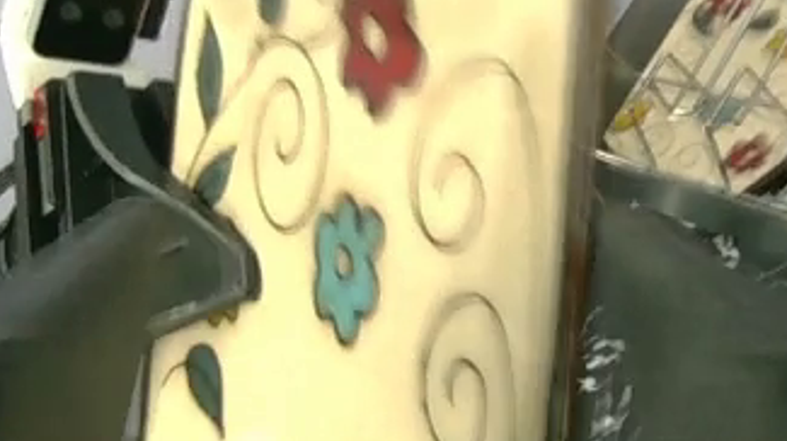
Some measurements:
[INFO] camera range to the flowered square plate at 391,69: 21.8 centimeters
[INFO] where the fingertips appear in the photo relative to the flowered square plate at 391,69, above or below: Below
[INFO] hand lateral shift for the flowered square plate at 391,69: Right 0.2 centimeters
